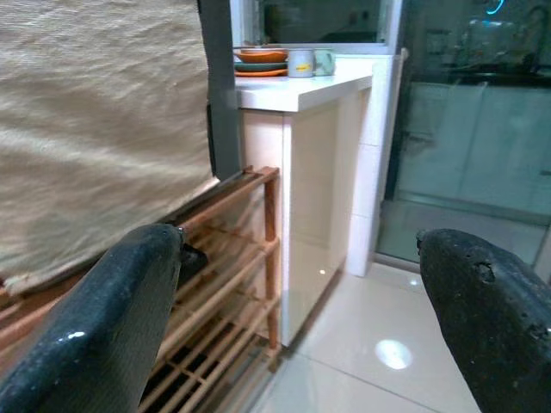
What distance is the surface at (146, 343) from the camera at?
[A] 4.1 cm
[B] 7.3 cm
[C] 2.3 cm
[B]
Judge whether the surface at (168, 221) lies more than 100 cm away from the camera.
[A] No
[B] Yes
[A]
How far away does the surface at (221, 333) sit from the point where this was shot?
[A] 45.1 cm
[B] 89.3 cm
[B]
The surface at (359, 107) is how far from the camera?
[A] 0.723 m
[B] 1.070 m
[B]
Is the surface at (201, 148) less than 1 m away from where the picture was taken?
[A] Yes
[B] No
[A]
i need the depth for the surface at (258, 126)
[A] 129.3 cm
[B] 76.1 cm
[B]
